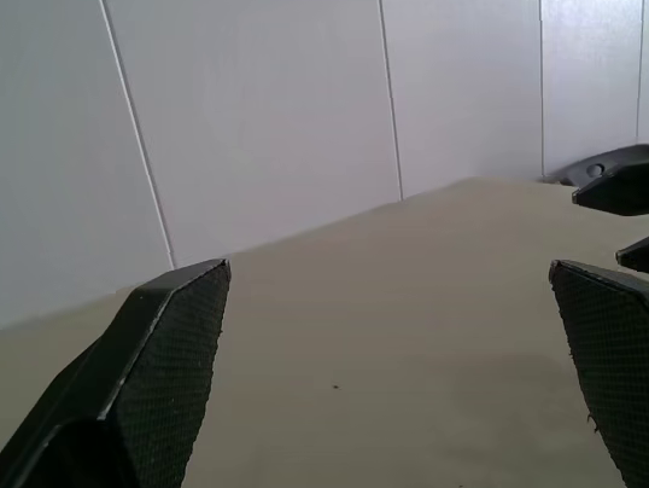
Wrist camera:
Which lies at the greater depth: the point at (586, 276) or the point at (62, 387)? Reply in plain English.
Answer:
Comparing the point at (586, 276) with the point at (62, 387), the object at greater depth is the point at (586, 276).
Which lies at the greater depth: the point at (103, 118) or the point at (508, 28)? Reply in plain English.
Answer:
Comparing the point at (103, 118) with the point at (508, 28), the object at greater depth is the point at (508, 28).
Which lies at the greater depth: the point at (153, 205) or the point at (589, 42)? Reply in plain English.
Answer:
Comparing the point at (153, 205) with the point at (589, 42), the object at greater depth is the point at (589, 42).
In three-dimensional space, how far apart are the point at (156, 385) and the point at (586, 276), in mm? Reply in plain English.
Answer:
In the real scene, the point at (156, 385) and the point at (586, 276) are separated by 79 millimetres, point to point.
